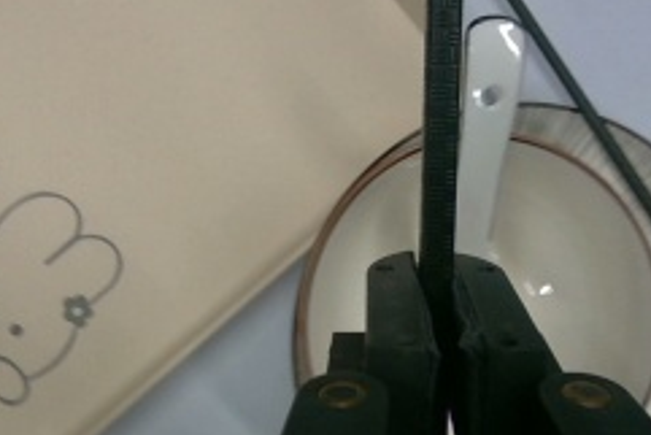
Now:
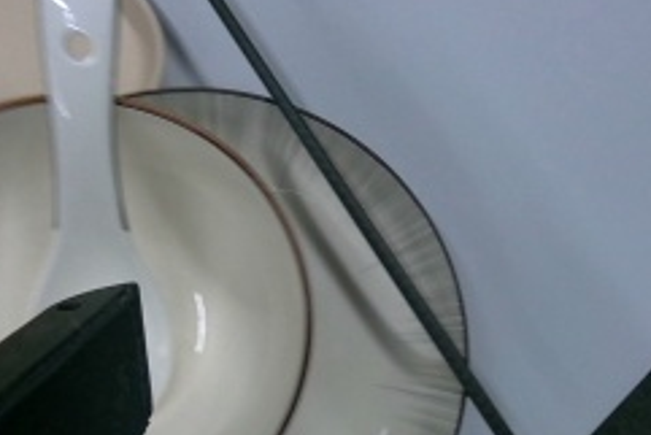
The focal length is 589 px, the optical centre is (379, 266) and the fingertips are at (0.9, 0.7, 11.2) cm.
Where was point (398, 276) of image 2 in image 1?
out of view
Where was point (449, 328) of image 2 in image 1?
out of view
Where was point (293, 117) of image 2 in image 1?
[598, 122]
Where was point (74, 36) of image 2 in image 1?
[491, 89]
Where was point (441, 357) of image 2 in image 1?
out of view
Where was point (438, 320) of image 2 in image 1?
out of view
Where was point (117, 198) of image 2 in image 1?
[492, 215]
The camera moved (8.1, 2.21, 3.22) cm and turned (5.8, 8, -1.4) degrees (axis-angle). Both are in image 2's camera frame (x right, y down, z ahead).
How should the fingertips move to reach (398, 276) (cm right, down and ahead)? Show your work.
Match in image 1: out of view, so can't triangulate
Estimated depth ≈ 22.6 cm
Right of the camera = (x − centre x) × depth / focal length = (398 − 379) × 22.6 / 589 = 0.7 cm
Down from the camera = (y − centre y) × depth / focal length = (276 − 266) × 22.6 / 589 = 0.4 cm
From the fingertips = (right, down, depth) − fingertips = (0.7, 0.4, 22.6) − (0.9, 0.7, 11.2) = (-0.2, -0.3, 11.4) cm
Between the fingers? no
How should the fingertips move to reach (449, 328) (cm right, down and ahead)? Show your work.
Match in image 1: out of view, so can't triangulate
Estimated depth ≈ 22.1 cm
Right of the camera = (x − centre x) × depth / focal length = (449 − 379) × 22.1 / 589 = 2.6 cm
Down from the camera = (y − centre y) × depth / focal length = (328 − 266) × 22.1 / 589 = 2.3 cm
From the fingertips = (right, down, depth) − fingertips = (2.6, 2.3, 22.1) − (0.9, 0.7, 11.2) = (1.7, 1.6, 10.9) cm
Between the fingers? no
